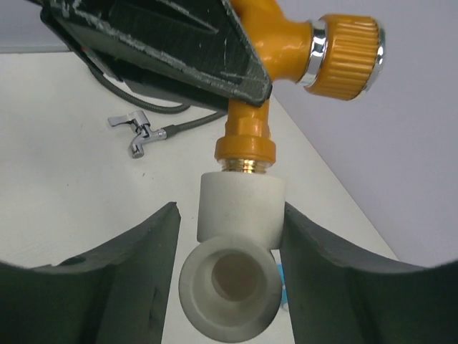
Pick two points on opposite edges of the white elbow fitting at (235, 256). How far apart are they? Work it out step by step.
Real size: about 2.9 cm
Edges: (189, 255), (273, 258)
Apparent size = sqrt((273 - 189)^2 + (258 - 255)^2) = 84 px
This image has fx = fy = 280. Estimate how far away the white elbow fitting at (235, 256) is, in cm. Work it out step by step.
Distance from the camera = focal length * real size / apparent size = 280 * 2.9 / 84 = 9.7 cm
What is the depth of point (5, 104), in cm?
41.7
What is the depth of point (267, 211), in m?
0.107
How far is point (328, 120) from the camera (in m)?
0.653
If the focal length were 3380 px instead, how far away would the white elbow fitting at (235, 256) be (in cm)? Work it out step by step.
Distance from the camera = focal length * real size / apparent size = 3380 * 2.9 / 84 = 116.7 cm
